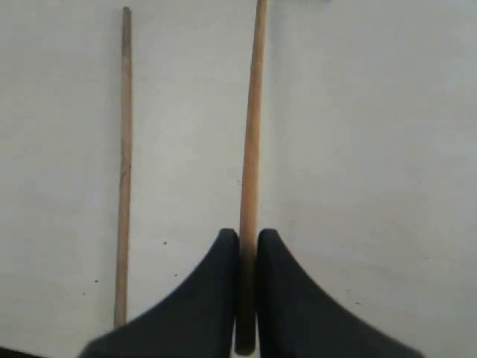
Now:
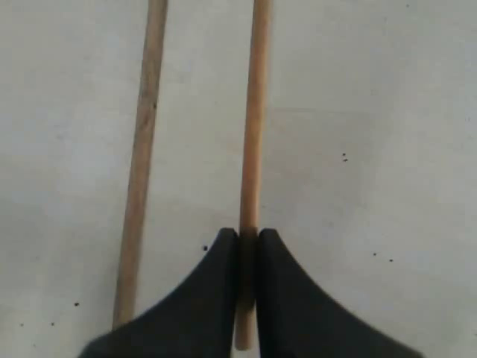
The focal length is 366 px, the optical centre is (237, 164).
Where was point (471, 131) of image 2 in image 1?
[313, 161]
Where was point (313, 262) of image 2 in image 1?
hidden
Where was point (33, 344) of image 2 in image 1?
[68, 309]
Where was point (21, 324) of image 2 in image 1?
[62, 297]
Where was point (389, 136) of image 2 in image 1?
[263, 169]
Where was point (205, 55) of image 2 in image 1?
[156, 139]
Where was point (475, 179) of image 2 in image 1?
[320, 188]
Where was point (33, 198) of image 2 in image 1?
[69, 224]
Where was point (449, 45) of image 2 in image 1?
[291, 116]
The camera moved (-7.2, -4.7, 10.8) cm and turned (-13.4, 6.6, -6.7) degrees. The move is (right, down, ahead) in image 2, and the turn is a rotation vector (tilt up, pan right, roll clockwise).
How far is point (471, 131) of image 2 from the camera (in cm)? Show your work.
Match in image 1: (313, 161)
Lens distortion: small
With the camera's turn undone = (313, 161) rotated by (13.4, -6.6, 6.7) degrees = (276, 81)
Disparity in x = 276 - 471 = -195 px
Pixels from centre = 276 - 237 = 39 px
Depth = (focal length · move right - pixels from centre · move ahead) / disparity = (366 · (-7.2) - 39 · 10.8) / (-195) = (-2635.2 - 421.2) / (-195) = -3056.4 / (-195) = 15.7 cm
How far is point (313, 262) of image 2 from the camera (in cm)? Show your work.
Match in image 1: hidden, so can't triangulate
Depth by eye ≈ 15.3 cm
